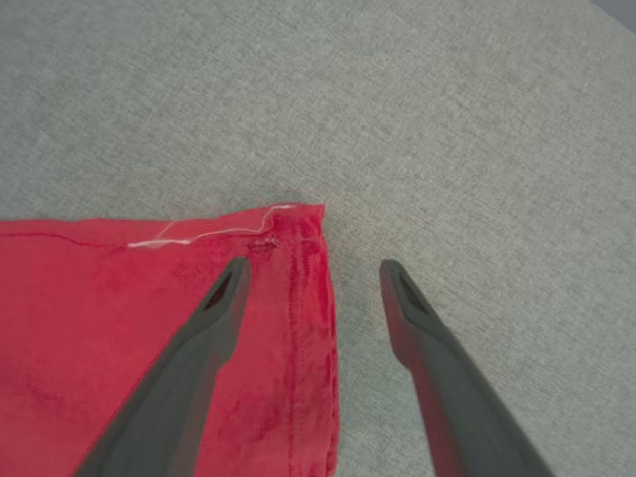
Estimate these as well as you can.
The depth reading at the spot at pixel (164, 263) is 6 in.
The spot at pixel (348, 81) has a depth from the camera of 6 in.
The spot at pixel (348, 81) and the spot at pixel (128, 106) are 4 in apart.
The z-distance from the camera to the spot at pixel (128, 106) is 6 in.
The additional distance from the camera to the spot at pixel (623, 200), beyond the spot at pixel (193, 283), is 1 in.
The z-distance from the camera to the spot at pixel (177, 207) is 6 in.
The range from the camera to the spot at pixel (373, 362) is 6 in.
